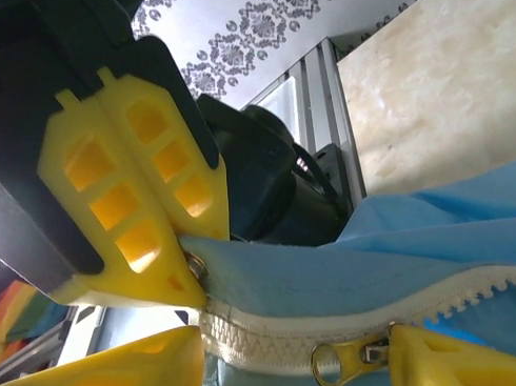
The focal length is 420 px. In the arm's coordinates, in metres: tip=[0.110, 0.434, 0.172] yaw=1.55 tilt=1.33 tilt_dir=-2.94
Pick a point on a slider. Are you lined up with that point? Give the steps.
Slider: pixel (341, 360)
Going straight down, the gripper lands: below the image
Offset right in the image ~ 0.003 m
Offset up in the image ~ 0.001 m
Image right, in the arm's axes = (cos(yaw), sin(yaw)) = (cos(1.55), sin(1.55)) = (0.021, 1.000)
Image up, in the arm's axes = (-sin(yaw), cos(yaw)) = (-1.000, 0.021)
Move = offset right * image right + offset up * image up = 0.003 * (0.021, 1.000) + 0.001 * (-1.000, 0.021) = (-0.001, 0.003) m
New position = tip + move = (0.110, 0.434) + (-0.001, 0.003) = (0.109, 0.437) m
Length of the move = sqrt((-0.001)**2 + 0.003**2) = 0.003 m
Lined up (within 0.02 m)? 0.003 < 0.02, so yes
